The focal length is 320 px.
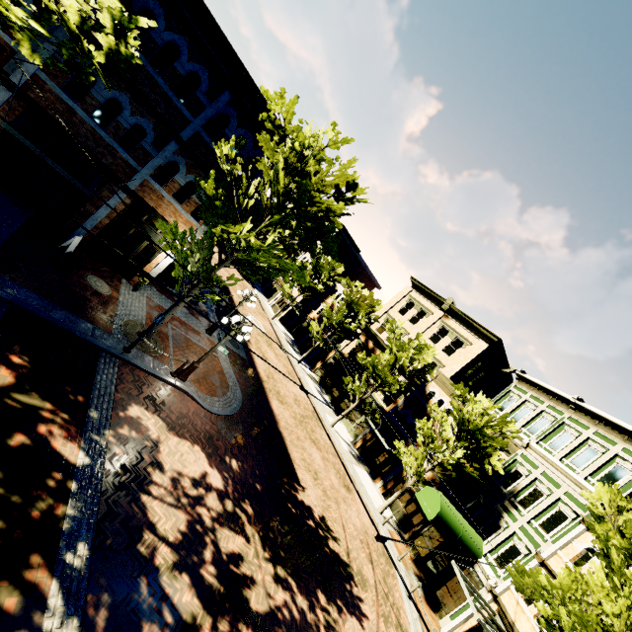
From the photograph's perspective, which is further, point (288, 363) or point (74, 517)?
point (288, 363)

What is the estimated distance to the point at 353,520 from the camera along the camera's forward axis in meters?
16.8

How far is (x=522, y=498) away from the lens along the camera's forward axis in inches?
720

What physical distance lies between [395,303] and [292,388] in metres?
15.5

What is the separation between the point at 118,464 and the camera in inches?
307

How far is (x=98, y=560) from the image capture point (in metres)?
6.02

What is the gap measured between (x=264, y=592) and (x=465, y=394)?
49.2 ft

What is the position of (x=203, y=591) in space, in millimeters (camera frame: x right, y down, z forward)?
(-2595, 6368, 7316)

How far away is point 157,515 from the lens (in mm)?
7680

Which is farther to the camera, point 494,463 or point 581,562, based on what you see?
point 494,463

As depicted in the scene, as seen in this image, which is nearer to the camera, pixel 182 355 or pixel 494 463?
pixel 182 355

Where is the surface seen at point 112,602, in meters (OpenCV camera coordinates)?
(-3.71, 5.21, 5.74)

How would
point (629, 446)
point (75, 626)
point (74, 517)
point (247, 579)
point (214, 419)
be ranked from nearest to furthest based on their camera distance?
point (75, 626) < point (74, 517) < point (247, 579) < point (214, 419) < point (629, 446)

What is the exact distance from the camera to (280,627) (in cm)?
836

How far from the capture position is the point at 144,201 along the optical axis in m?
12.8

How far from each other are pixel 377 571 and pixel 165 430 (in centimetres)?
1260

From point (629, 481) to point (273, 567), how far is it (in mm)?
17662

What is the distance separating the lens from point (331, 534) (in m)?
13.9

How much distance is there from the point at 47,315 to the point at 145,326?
4.03 m

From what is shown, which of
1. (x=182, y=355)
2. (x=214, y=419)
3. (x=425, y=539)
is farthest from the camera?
(x=425, y=539)

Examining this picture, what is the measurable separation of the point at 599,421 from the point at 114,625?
23.8m

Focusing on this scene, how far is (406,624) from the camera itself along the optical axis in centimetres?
1378

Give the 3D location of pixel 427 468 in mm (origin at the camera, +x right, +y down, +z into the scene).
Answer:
(7202, 9890, 20484)
